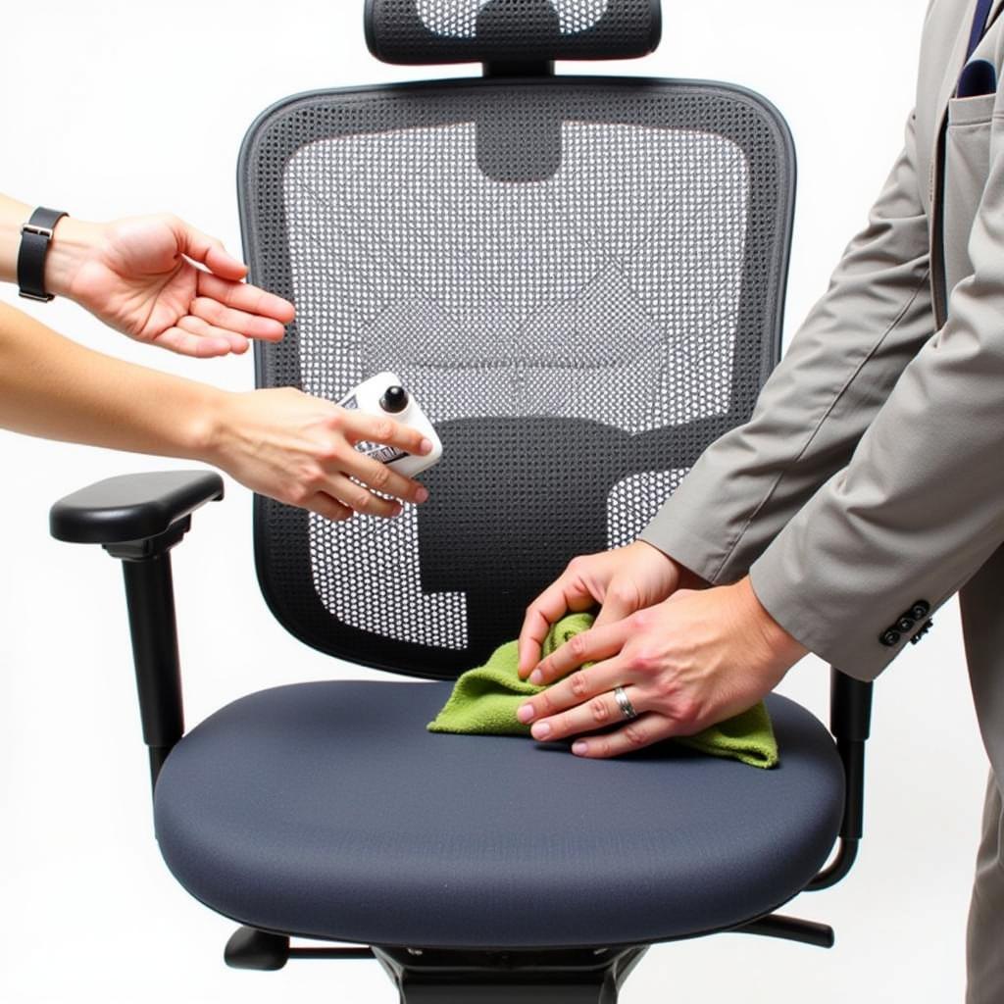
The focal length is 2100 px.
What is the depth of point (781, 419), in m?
1.584
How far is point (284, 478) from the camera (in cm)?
151.1
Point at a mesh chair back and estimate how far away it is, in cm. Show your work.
Position in the image: (512, 326)
Edges: (327, 652), (649, 81)
Apparent span = sqrt((649 - 327)^2 + (652 - 81)^2) = 656 px
Real span: about 53.5 cm
Distance from the camera = focal length * real span / apparent span = 2100 * 53.5 / 656 = 171.3 cm
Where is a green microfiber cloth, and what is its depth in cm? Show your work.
Position in the image: (509, 692)
Edges: (455, 685), (775, 740)
Apparent span = sqrt((775 - 455)^2 + (740 - 685)^2) = 325 px
Real span: about 23.7 cm
Distance from the camera = focal length * real span / apparent span = 2100 * 23.7 / 325 = 153.1 cm
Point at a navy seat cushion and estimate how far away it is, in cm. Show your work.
Position in the image: (481, 828)
Edges: (160, 807), (832, 842)
Apparent span = sqrt((832 - 160)^2 + (842 - 807)^2) = 673 px
Real span: about 44.1 cm
Distance from the camera = focal length * real span / apparent span = 2100 * 44.1 / 673 = 137.6 cm
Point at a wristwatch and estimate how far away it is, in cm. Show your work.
Position in the image: (36, 253)
Edges: (29, 299), (43, 206)
Apparent span = sqrt((43 - 29)^2 + (299 - 206)^2) = 94 px
Real span: about 7.6 cm
Distance from the camera = focal length * real span / apparent span = 2100 * 7.6 / 94 = 169.8 cm
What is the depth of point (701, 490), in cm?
159.7
